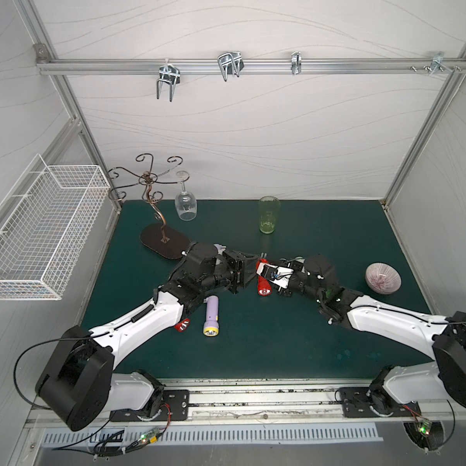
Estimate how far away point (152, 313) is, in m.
0.53
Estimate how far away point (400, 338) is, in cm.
52.6
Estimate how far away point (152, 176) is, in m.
0.86
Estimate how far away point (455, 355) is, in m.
0.43
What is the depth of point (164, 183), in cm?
85.3
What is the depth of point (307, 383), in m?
0.81
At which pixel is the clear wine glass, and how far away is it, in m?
(186, 204), 0.914 m
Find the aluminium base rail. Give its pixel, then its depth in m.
(217, 403), 0.762 m
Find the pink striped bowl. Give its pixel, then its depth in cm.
(383, 278), 98.4 cm
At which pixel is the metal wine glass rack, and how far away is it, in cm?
(167, 241), 108.6 cm
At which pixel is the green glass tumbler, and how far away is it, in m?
(270, 206), 1.069 m
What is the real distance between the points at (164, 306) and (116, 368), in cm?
13.1
